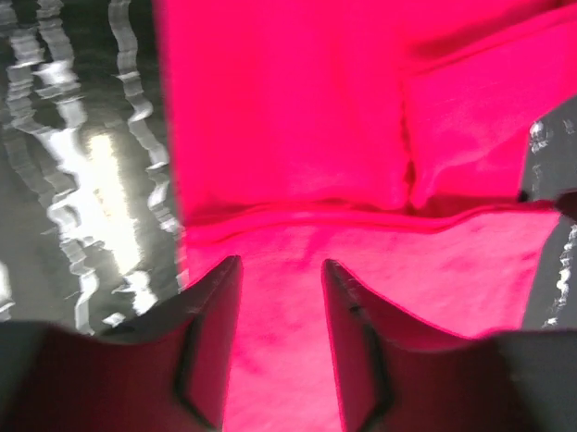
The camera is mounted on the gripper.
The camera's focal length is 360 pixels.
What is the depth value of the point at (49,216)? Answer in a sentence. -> Along the camera's viewing axis, the point at (49,216) is 17.3 cm out.
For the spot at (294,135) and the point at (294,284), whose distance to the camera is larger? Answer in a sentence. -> Between the spot at (294,135) and the point at (294,284), the object deeper in the scene is the point at (294,284).
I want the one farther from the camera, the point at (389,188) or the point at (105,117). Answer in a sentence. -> Comparing the point at (105,117) and the point at (389,188), the more distant object is the point at (389,188).
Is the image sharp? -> No, the image looks blurry and lacks fine detail.
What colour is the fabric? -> Bright pinkish red
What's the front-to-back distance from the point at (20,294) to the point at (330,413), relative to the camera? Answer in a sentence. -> In this image, the point at (330,413) is behind the point at (20,294) by roughly 6.7 cm.
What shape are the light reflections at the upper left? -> They are wavy, uneven streaks.
